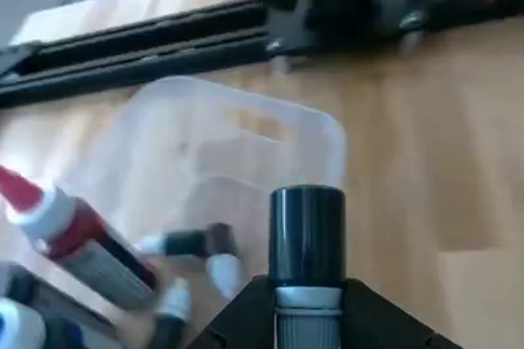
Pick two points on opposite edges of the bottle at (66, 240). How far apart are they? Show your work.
Physical size ≈ 3.1 cm
Edge pixels: (53, 260), (91, 206)
Size in the image = sqrt((91 - 53)^2 + (260 - 206)^2) = 66 px
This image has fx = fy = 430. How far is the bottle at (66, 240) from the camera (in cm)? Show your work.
Depth = focal length * physical size / size in the image = 430 * 3.1 / 66 = 20.2 cm
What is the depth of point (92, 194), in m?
0.340
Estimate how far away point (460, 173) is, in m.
0.265
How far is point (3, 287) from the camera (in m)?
0.188
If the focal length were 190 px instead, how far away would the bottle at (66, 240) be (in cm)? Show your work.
Depth = focal length * physical size / size in the image = 190 * 3.1 / 66 = 8.9 cm
